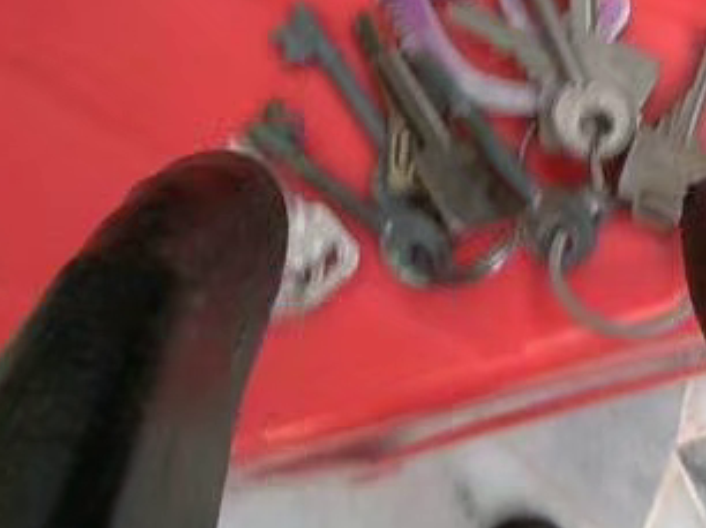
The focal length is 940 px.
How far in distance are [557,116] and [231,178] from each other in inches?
5.41

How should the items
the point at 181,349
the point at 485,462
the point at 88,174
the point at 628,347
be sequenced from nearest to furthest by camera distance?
1. the point at 181,349
2. the point at 628,347
3. the point at 88,174
4. the point at 485,462

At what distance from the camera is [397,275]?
231 millimetres

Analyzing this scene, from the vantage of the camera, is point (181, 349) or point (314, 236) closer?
point (181, 349)

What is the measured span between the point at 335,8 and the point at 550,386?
11.3cm

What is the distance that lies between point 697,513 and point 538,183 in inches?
18.62

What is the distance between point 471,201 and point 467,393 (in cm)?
4.6

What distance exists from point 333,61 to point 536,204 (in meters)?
0.067

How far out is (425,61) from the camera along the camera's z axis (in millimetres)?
229

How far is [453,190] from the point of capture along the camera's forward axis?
0.732ft

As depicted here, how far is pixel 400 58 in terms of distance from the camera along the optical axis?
0.232 m

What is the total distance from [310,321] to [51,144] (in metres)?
0.094

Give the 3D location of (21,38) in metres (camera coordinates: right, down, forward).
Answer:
(-0.096, -0.066, 0.277)

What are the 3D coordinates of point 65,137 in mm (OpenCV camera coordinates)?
(-80, -36, 269)

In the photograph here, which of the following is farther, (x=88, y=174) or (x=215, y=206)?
(x=88, y=174)

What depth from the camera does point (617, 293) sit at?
21.7cm

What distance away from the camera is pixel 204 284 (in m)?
0.075

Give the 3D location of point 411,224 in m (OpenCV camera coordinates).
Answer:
(0.014, -0.010, 0.228)

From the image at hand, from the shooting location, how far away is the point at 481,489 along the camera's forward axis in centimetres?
65.8

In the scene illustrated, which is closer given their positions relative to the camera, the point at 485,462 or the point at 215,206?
the point at 215,206

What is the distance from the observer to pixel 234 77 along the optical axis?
0.254 meters

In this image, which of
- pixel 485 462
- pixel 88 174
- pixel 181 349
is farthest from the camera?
pixel 485 462

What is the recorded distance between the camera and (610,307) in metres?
0.218
